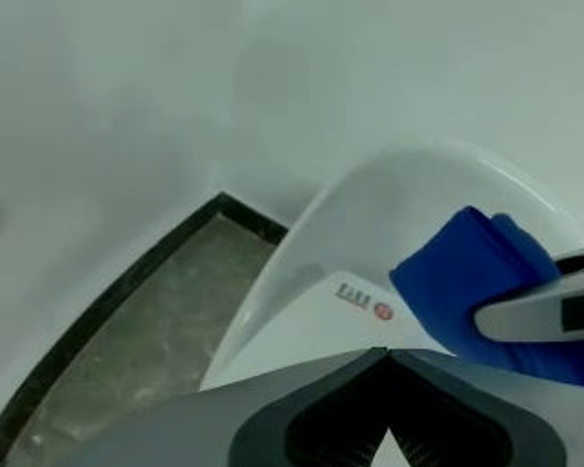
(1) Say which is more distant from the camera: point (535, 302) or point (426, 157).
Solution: Point (426, 157)
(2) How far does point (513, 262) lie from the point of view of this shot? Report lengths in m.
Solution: 0.129m
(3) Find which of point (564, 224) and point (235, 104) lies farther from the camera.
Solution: Point (235, 104)
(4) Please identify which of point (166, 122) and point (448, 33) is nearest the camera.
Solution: Point (448, 33)
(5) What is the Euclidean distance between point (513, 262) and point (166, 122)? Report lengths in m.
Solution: 0.653m
